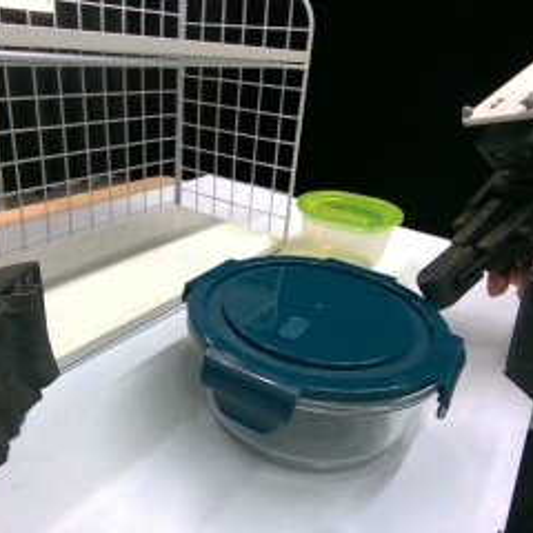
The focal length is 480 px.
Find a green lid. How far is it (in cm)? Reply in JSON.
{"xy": [343, 209], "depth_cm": 48.0}
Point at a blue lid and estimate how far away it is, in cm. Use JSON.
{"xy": [314, 332], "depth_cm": 26.0}
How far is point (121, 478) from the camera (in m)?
0.241
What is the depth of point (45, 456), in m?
0.249
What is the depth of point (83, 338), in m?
0.324
